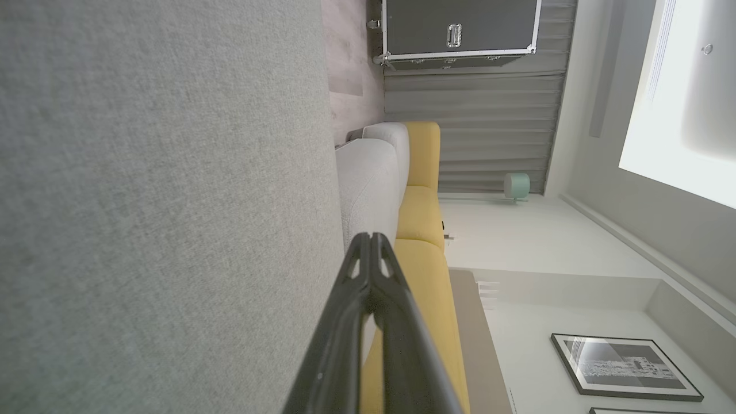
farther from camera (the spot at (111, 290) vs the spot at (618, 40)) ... The spot at (618, 40).
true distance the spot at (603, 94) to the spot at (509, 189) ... 1.35 meters.
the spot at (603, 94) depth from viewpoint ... 2.84 meters.
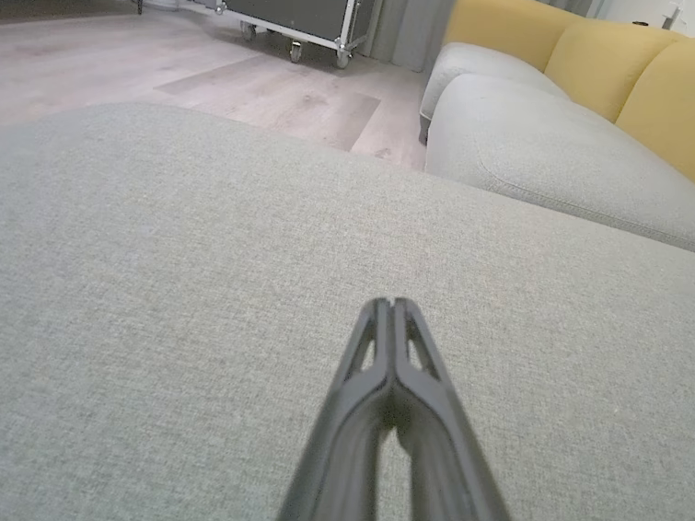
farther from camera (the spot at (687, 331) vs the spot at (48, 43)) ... The spot at (48, 43).
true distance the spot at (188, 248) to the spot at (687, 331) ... 0.32 meters.
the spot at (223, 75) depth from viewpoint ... 2.00 meters.
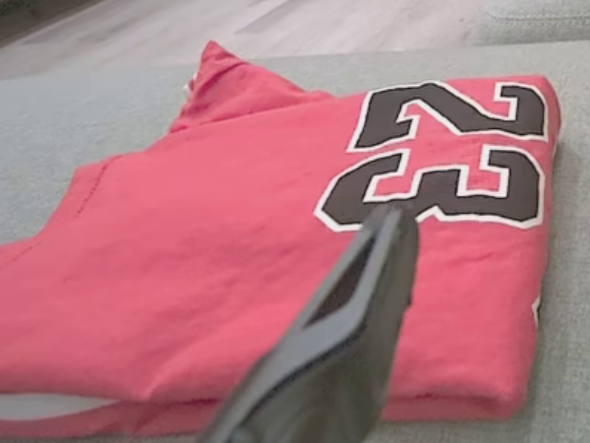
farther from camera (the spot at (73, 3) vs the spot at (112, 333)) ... The spot at (73, 3).
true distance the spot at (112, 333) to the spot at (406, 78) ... 0.25 meters.
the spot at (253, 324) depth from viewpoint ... 0.24 meters.
